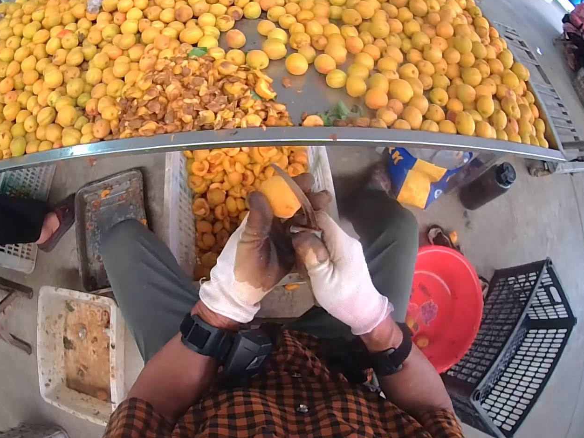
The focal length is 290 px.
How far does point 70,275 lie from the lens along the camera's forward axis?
751 millimetres

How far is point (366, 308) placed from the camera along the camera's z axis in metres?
0.267

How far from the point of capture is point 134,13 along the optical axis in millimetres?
472

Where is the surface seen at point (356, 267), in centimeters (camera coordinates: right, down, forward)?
(6.2, 4.5, 26.4)

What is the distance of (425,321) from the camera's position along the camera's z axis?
84.4cm

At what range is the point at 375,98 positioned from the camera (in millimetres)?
498

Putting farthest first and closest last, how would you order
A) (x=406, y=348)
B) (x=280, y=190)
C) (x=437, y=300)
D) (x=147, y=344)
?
(x=437, y=300)
(x=147, y=344)
(x=406, y=348)
(x=280, y=190)

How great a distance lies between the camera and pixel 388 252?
433mm

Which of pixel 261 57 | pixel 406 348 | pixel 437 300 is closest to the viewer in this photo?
pixel 406 348

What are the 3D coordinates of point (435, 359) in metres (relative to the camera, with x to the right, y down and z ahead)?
(0.477, 0.449, 0.757)

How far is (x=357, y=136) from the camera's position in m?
0.441

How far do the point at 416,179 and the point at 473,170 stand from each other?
9.00 inches

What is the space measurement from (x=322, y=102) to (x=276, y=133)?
0.503ft

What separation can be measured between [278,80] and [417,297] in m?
0.782

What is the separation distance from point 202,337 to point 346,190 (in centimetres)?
74.4

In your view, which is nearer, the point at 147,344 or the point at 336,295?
the point at 336,295

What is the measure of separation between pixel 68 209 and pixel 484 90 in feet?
4.239

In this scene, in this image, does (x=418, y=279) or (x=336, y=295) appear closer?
(x=336, y=295)

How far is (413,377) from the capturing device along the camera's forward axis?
26.9 centimetres

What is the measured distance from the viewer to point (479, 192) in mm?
980

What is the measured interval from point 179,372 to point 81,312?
2.584 feet

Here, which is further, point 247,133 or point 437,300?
point 437,300

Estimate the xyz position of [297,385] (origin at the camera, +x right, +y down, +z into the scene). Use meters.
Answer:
(0.013, 0.195, 0.296)
